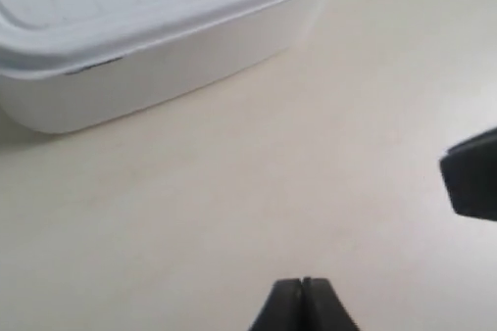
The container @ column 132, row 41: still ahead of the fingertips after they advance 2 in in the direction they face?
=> yes
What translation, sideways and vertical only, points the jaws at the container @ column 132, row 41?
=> 2.6 in left, 2.3 in up
